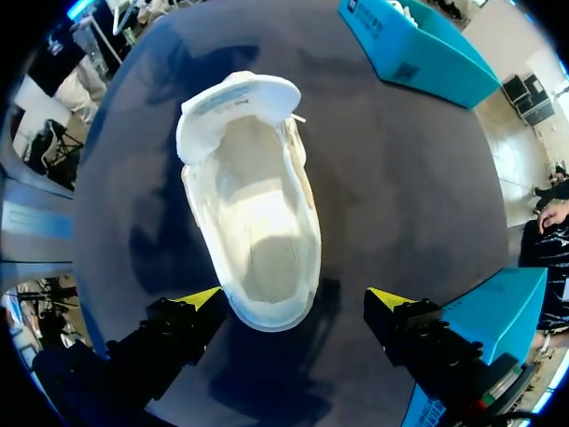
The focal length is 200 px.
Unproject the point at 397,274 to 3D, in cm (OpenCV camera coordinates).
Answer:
(15.0, 8.1, 22.0)

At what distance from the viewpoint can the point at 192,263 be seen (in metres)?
0.219

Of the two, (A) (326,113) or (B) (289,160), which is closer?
(B) (289,160)

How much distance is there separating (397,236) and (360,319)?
4.73 inches

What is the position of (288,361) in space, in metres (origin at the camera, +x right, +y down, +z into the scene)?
(0.002, 0.191, 0.202)

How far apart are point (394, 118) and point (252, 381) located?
0.453m

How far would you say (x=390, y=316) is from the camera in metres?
0.069

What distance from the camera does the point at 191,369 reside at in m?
0.193

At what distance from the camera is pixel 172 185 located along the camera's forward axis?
0.233m

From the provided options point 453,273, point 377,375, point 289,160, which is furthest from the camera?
point 453,273

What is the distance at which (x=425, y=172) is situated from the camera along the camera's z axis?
24.3 cm

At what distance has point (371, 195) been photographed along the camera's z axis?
0.773 feet

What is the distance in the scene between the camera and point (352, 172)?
240 mm

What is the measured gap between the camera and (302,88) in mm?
260

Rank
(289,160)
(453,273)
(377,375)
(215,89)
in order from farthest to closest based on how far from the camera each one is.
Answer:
(453,273), (377,375), (289,160), (215,89)

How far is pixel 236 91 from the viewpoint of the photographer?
8.1 centimetres

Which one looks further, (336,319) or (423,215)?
(423,215)

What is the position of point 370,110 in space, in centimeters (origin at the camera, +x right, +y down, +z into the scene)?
(13.3, -16.4, 25.7)

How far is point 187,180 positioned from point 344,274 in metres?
0.196

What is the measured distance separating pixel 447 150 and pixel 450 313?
0.917ft

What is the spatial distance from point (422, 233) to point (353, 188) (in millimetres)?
123

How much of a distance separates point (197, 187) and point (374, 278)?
0.725 feet

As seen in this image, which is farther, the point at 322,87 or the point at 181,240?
the point at 322,87
